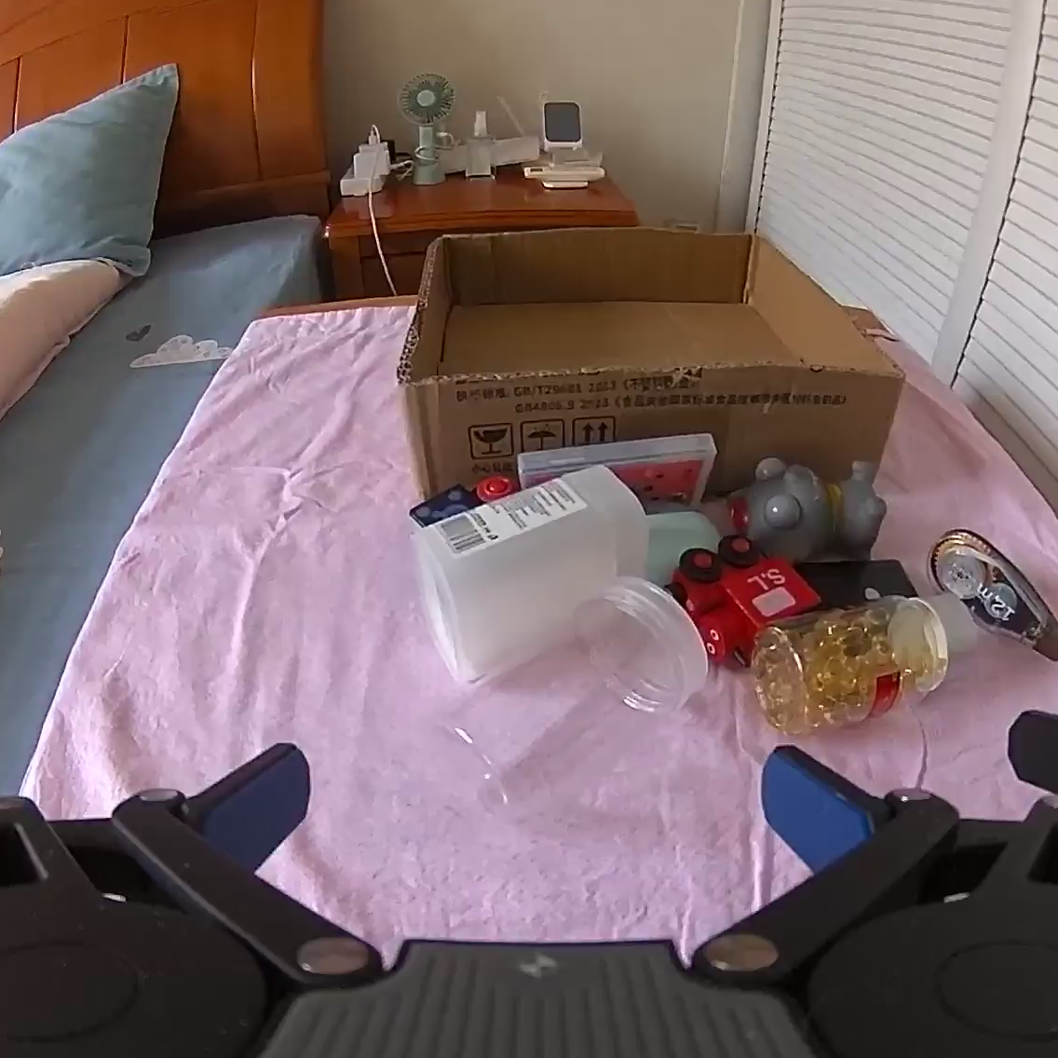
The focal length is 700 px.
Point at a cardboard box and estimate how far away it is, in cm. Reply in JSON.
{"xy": [542, 336], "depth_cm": 47.0}
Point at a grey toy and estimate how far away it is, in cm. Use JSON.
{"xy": [801, 518], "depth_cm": 30.5}
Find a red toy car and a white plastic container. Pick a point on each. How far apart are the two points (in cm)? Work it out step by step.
Red toy car: at (733, 593), depth: about 27.7 cm
White plastic container: at (510, 568), depth: about 24.9 cm
Gap in the image plane: about 9.0 cm
Depth gap = 27.7 - 24.9 = 2.8 cm
Straight-line distance = sqrt(gap in the image plane^2 + depth gap^2) = sqrt(9.0^2 + 2.8^2) = 9.4 cm
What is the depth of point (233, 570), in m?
0.33
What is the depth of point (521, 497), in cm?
26.5
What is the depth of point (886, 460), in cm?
39.3
